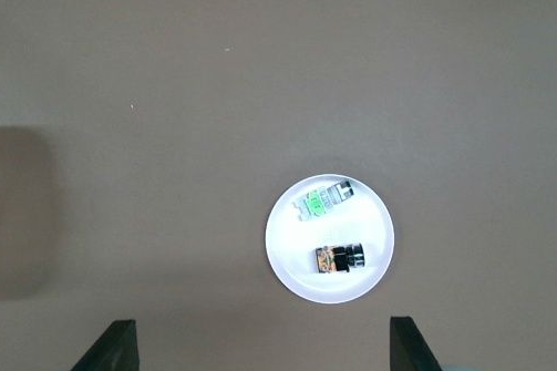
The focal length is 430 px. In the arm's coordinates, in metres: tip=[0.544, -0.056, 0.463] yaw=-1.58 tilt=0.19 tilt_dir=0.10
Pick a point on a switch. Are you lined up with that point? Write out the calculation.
Switch: pixel (339, 258)
Going straight down, the gripper lands at: (288, 234)
Gap right in the picture ≈ 0.071 m
Gap up in the picture ≈ -0.033 m
Picture right, in the arm's axes = (cos(yaw), sin(yaw)) = (cos(-1.58), sin(-1.58)) = (-0.009, -1.000)
Picture up, in the arm's axes = (-sin(yaw), cos(yaw)) = (1.000, -0.009)
Move = gap right × picture right + gap up × picture up = 0.071 × (-0.009, -1.000) + (-0.033) × (1.000, -0.009) = (-0.034, -0.071) m
New position = tip + move = (0.544, -0.056) + (-0.034, -0.071) = (0.510, -0.127) m
Length of the move = √((-0.034)² + (-0.071)²) = 0.079 m
Lined up (within 0.02 m)? 0.079 ≥ 0.02, so no
